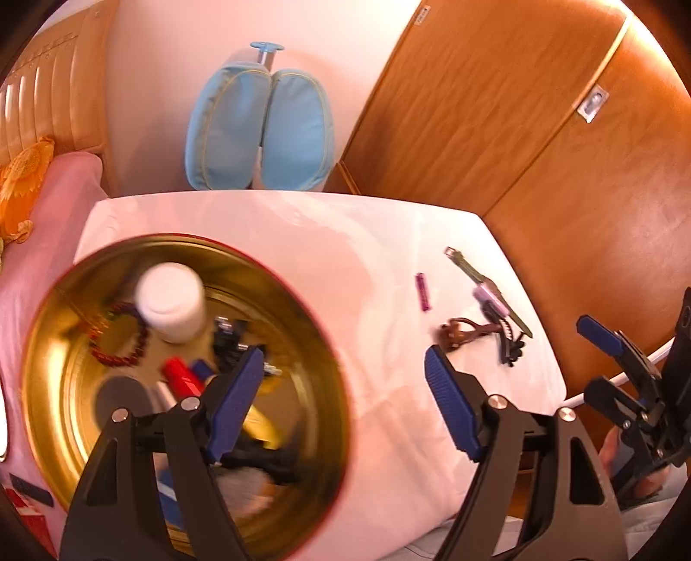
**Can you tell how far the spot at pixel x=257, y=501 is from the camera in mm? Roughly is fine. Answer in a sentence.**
It's 131 mm away.

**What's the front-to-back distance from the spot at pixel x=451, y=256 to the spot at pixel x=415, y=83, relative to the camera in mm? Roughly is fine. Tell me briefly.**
261 mm, approximately.

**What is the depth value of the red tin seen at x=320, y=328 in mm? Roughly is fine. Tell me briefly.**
Close to 185 mm.

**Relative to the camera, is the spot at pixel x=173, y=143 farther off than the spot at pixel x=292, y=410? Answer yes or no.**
yes

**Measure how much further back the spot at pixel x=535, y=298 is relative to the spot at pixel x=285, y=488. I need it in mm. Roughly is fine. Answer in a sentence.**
Depth difference is 328 mm.

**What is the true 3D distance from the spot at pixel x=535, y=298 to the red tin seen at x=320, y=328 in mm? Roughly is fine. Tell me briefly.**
Estimated: 568 mm.

